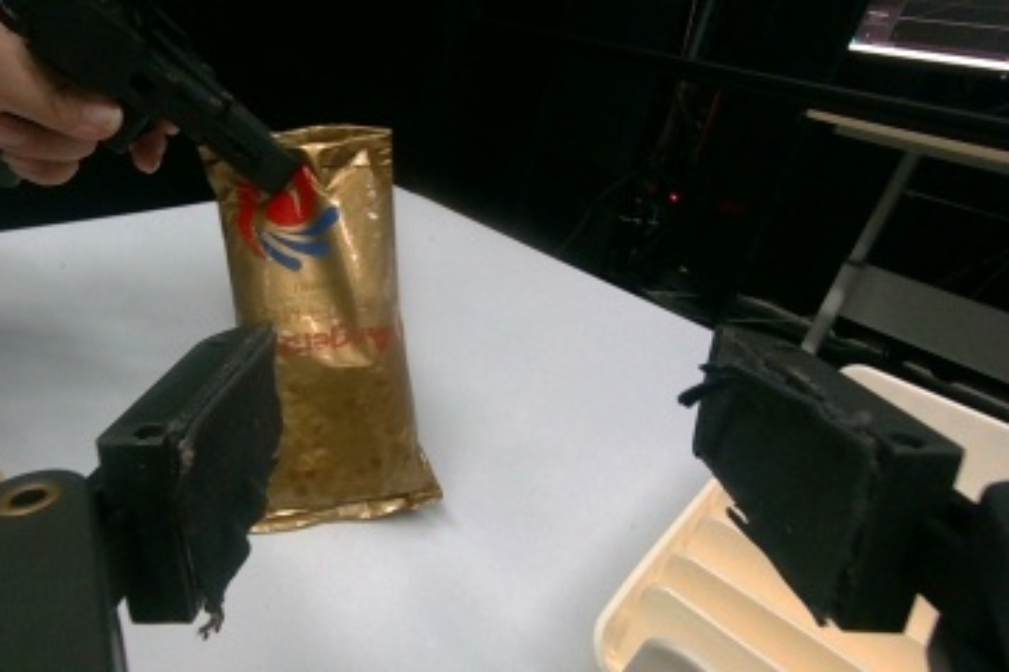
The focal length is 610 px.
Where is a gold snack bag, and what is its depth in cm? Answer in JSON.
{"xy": [312, 236], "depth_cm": 29.5}
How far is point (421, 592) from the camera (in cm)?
27.1
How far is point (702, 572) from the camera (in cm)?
22.1
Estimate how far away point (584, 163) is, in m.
1.771
